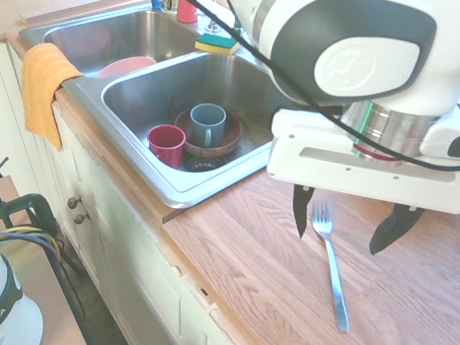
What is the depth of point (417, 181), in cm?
36.8
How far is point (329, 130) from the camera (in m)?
0.365
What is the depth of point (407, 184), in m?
0.373
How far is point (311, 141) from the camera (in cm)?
37.4
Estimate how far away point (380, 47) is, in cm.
24.9
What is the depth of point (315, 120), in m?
0.376
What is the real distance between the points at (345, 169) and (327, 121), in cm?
5.2
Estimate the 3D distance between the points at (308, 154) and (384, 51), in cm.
15.8
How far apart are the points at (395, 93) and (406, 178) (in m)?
0.139
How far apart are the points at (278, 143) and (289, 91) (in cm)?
11.7
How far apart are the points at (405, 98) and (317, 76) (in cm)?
9.0
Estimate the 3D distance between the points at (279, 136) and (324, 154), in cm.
4.7
